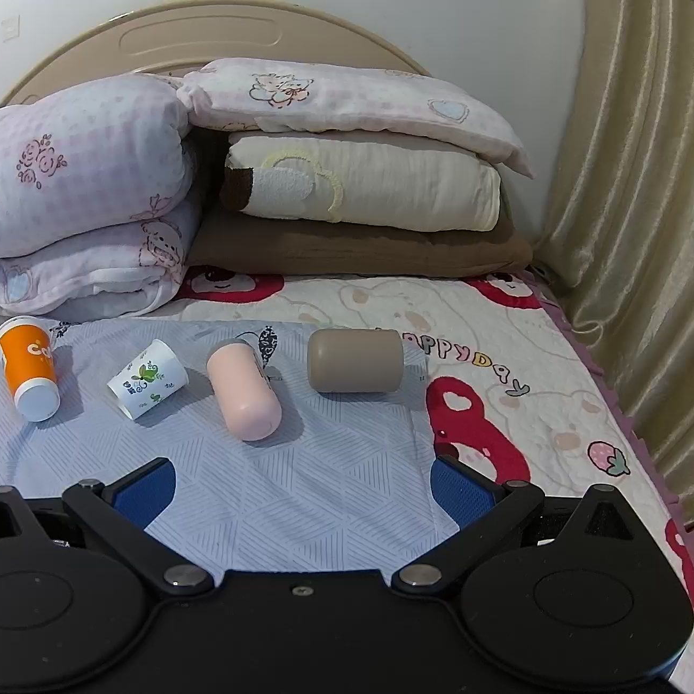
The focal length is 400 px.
[request] The small white floral paper cup at (x=146, y=379) less wide than 4.1 centimetres?
[reply] No
[request] what depth is the pink bottle-like cup at (x=245, y=392) at
(in centimeters) Roughly is fine.
[reply] 41 centimetres
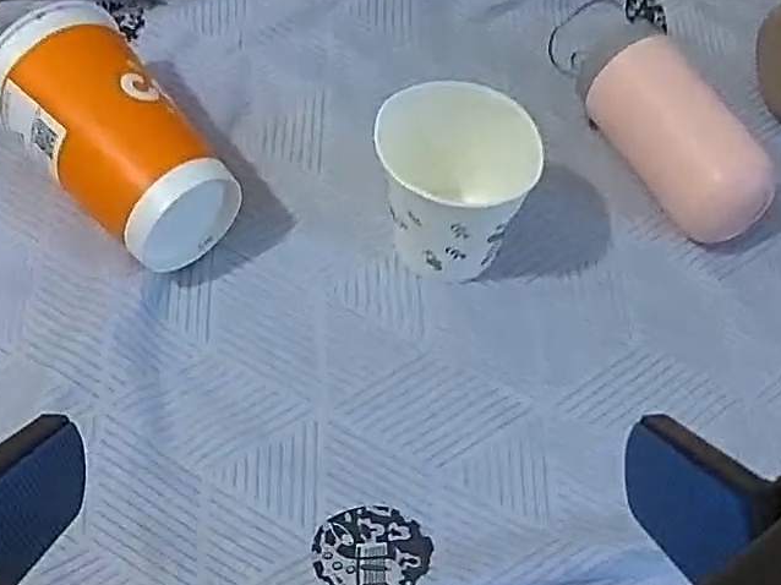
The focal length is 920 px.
[request] The small white paper cup at (x=457, y=179) less wide than 5.1 centimetres?
[reply] No
[request] what depth is the small white paper cup at (x=457, y=179) at
(in centimeters) Roughly is fine.
[reply] 42 centimetres
